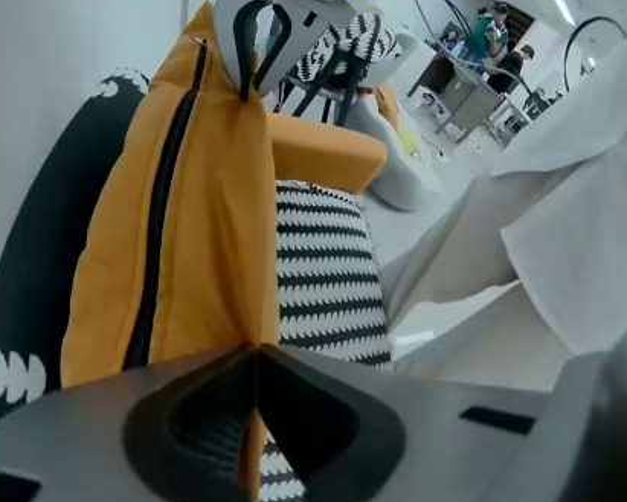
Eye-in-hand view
- What's the depth to the spot at (313,40) in centimeters? Roughly is fine.
- 15 cm
- In this picture, how far from the camera is the spot at (67,194) in centimeters? Roughly is fine.
- 15 cm
- Give a pixel on an orange cushion, and its distance along the optical axis in centimeters.
- (197,218), 12 cm
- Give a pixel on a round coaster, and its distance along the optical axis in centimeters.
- Not in view
